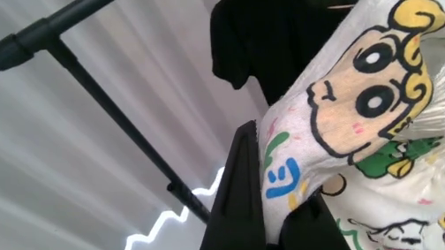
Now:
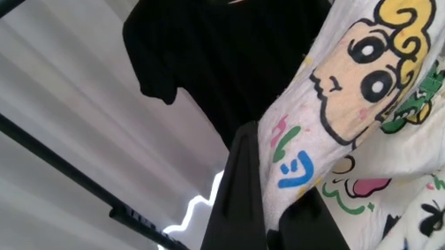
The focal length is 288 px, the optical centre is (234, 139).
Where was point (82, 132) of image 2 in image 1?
[143, 90]
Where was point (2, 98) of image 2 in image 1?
[81, 45]
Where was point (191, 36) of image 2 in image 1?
[279, 32]
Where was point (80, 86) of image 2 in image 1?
[151, 45]
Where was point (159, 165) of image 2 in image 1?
[203, 133]
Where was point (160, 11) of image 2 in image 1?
[257, 0]
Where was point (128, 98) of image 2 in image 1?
[191, 65]
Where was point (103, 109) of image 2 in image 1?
[167, 72]
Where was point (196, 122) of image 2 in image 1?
[248, 99]
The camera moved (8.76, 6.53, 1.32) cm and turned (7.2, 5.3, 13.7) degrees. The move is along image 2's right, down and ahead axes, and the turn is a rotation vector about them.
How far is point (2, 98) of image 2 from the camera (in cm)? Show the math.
Same point in image 1: (81, 45)
Lens distortion: too large to triangulate
Depth by eye ≈ 79.0 cm
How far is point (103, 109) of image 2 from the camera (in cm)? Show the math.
Same point in image 1: (167, 72)
Lens distortion: small
Corrected for the turn = (167, 72) rotated by (-7.2, -5.3, -13.7) degrees = (130, 129)
Disparity in x = 130 - 103 = 27 px
Pixels from centre = 130 - 234 = -104 px
Depth = (focal length * move right - pixels from centre * move ahead) / disparity = (288 * 8.76 - (-104) * 1.32) / 27 = (2522.88 - (-137.28)) / 27 = 2660.16 / 27 = 98.5 cm
